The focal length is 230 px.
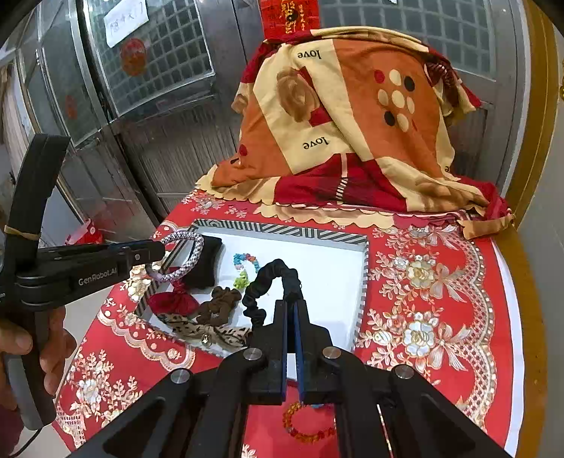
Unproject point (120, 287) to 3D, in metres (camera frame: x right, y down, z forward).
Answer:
(-0.336, 0.114, 0.385)

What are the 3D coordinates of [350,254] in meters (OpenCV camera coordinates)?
(0.110, 0.040, 0.365)

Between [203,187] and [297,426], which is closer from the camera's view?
[297,426]

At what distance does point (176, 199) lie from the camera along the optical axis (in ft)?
3.784

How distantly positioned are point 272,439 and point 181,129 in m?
0.984

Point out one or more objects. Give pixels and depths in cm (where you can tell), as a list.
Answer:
- red flowered cloth (426, 301): 27.9 cm
- leopard bow (206, 333): 28.5 cm
- black scrunchie (263, 276): 15.0 cm
- brown bow (218, 304): 30.9 cm
- tray (282, 231): 39.4 cm
- red bead bracelet (308, 425)

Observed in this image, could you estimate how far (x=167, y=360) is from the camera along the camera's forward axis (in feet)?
0.901

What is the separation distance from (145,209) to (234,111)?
88.2cm

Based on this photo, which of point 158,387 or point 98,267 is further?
point 98,267

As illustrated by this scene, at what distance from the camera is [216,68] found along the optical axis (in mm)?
597

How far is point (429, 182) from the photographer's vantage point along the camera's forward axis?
1.265ft

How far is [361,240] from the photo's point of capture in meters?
0.349

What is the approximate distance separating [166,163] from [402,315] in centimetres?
109.3

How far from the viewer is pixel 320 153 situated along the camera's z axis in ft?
1.643

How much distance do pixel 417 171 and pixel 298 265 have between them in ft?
1.040

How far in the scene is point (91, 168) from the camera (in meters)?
1.198

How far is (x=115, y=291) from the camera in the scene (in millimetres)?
379

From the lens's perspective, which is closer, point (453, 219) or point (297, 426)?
point (297, 426)
